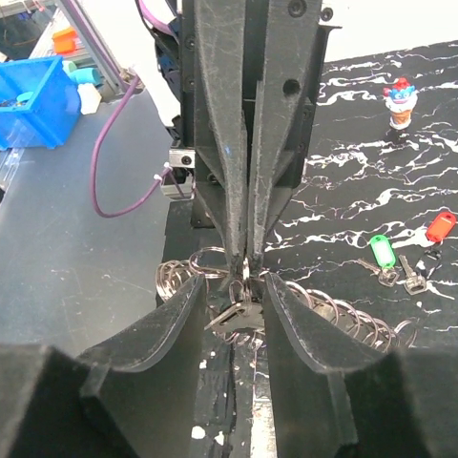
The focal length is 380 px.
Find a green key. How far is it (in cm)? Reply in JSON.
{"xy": [381, 243], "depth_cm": 48.8}
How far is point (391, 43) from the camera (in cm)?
67.8
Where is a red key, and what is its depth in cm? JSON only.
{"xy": [438, 231], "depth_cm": 47.6}
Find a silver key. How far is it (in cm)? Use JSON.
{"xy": [414, 285], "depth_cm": 45.1}
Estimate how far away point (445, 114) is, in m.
0.570
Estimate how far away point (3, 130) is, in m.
0.766
